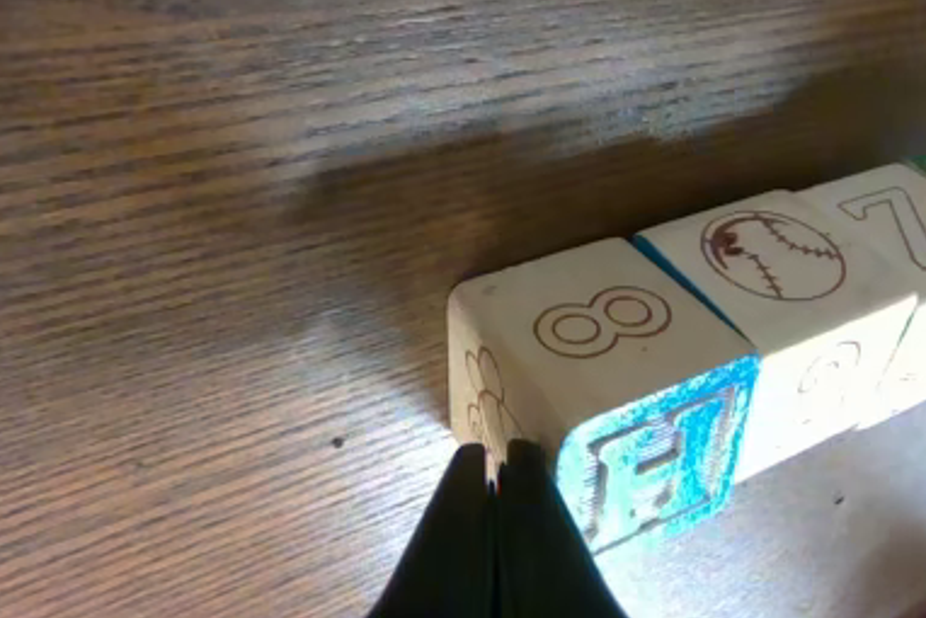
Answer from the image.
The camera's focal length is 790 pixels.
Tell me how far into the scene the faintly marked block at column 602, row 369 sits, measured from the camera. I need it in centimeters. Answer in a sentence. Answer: In camera coordinates, the faintly marked block at column 602, row 369 has a depth of 9.6 centimeters.
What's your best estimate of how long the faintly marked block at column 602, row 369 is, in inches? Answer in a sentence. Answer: A ruler laid along the faintly marked block at column 602, row 369 would read about 1.8 inches.
